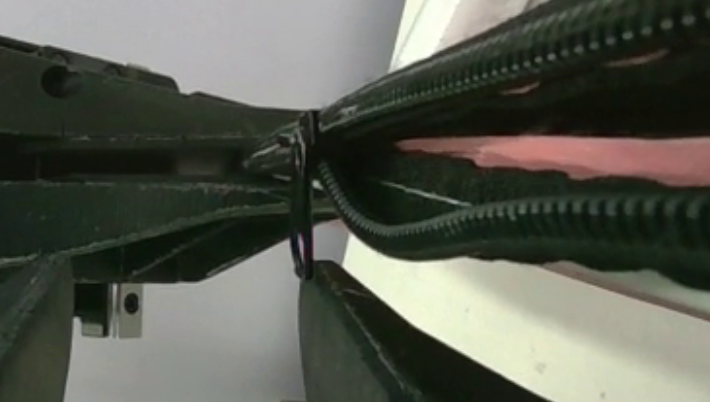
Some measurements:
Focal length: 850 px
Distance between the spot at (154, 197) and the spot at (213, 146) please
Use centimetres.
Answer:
1.7 centimetres.
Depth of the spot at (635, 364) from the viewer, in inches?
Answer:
19.1 inches.
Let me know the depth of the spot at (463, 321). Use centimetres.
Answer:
62.7 centimetres.
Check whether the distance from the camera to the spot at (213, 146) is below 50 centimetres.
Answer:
Yes.
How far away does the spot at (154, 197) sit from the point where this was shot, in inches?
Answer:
7.2 inches.
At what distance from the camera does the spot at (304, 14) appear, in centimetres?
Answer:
78.7 centimetres.
